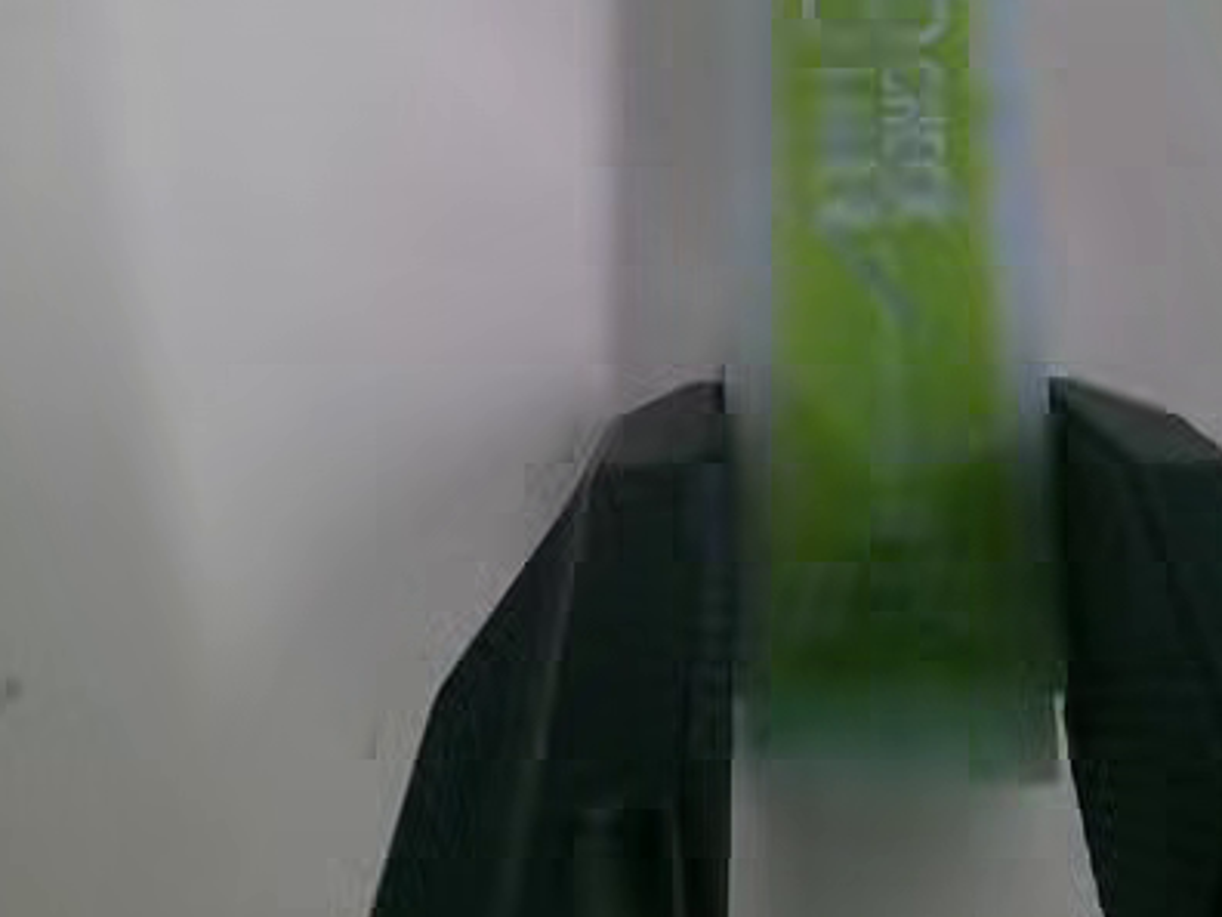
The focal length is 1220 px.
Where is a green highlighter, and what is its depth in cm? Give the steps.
Position in the image: (890, 384)
Edge pixels: (739, 180), (1029, 168)
Apparent span = √((1029 − 739)² + (180 − 168)²) = 290 px
Physical span ≈ 2.1 cm
Distance = focal length × physical span ÷ apparent span = 1220 × 2.1 ÷ 290 = 8.8 cm
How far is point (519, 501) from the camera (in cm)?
10.4
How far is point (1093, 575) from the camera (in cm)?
7.7
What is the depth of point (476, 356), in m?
0.109
